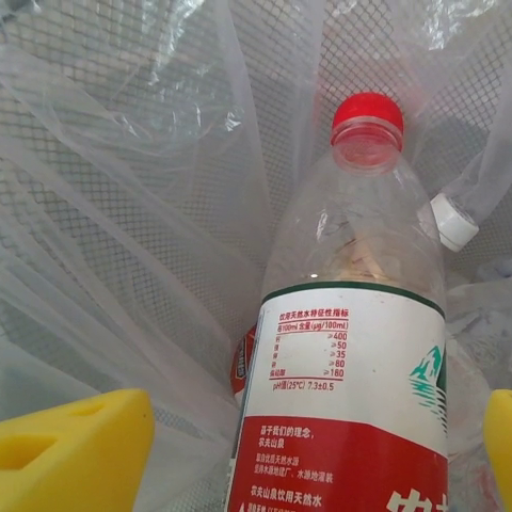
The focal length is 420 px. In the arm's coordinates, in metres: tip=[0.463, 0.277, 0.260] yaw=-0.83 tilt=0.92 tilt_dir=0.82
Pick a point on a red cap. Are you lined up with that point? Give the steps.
Red cap: at (363, 104)
Spot straight below the gripper: (323, 414)
Error right in the image ≈ 0.016 m
Error up in the image ≈ 0.121 m
Image right, in the arm's axes = (cos(yaw), sin(yaw)) = (cos(-0.83), sin(-0.83)) = (0.675, -0.738)
Image up, in the arm's axes = (-sin(yaw), cos(yaw)) = (0.738, 0.675)
Move = error right × image right + error up × image up = 0.016 × (0.675, -0.738) + 0.121 × (0.738, 0.675) = (0.100, 0.070) m
Target = tip + move = (0.463, 0.277) + (0.100, 0.070) = (0.563, 0.347) m
Length of the move = √(0.100² + 0.070²) = 0.122 m
Lined up (within 0.02 m)? 0.122 ≥ 0.02, so no
